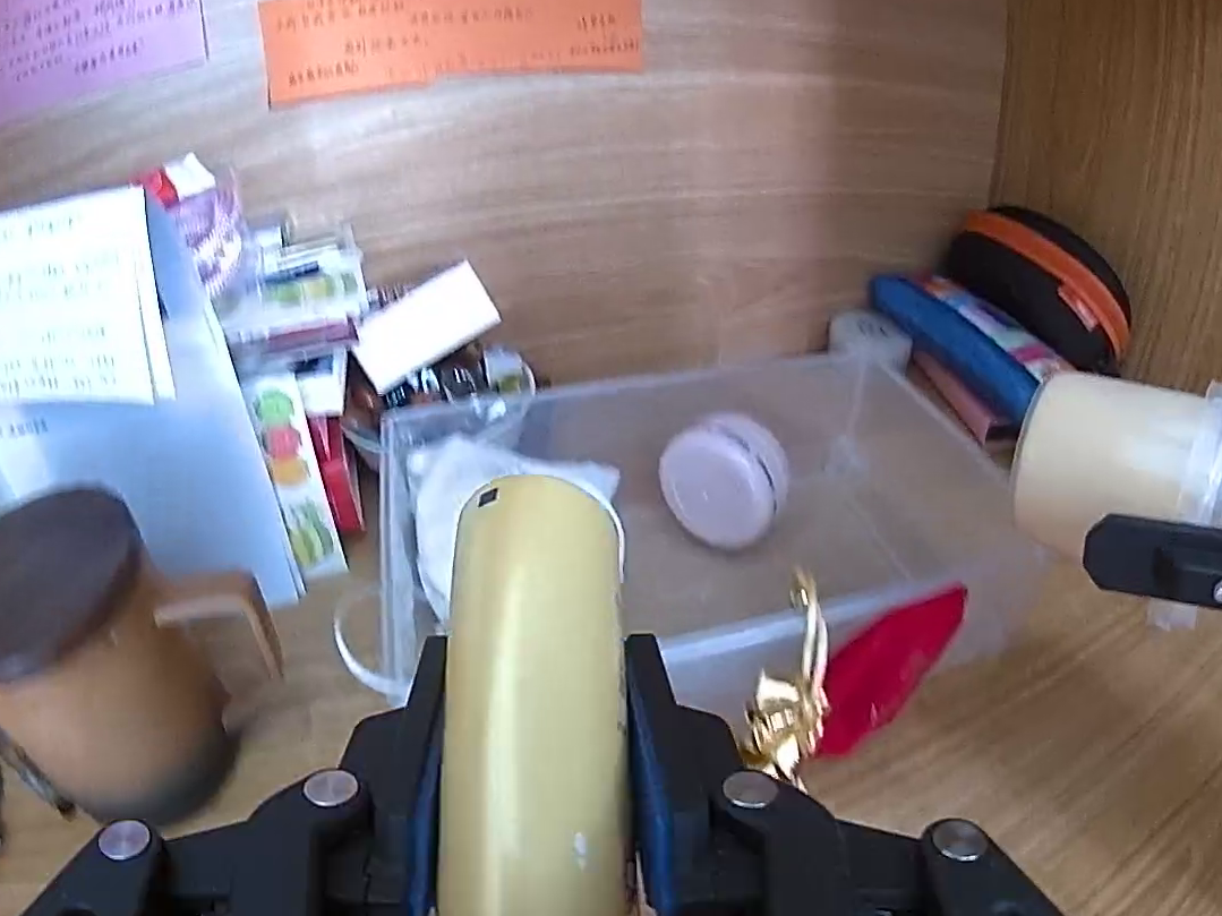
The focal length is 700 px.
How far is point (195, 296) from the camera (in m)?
0.226
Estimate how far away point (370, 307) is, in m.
0.341
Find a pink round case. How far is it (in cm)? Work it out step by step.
Position in the image: (725, 480)
Endpoints: (686, 427), (767, 535)
Span in pixels = sqrt((767 - 686)^2 + (535 - 427)^2) = 135 px
Real span: about 6.2 cm
Depth = focal length * real span / span in pixels = 700 * 6.2 / 135 = 32.1 cm
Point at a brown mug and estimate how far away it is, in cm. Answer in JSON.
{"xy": [82, 643], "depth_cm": 16.9}
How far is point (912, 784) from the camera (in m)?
0.230
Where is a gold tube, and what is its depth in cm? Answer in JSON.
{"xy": [538, 837], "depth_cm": 7.4}
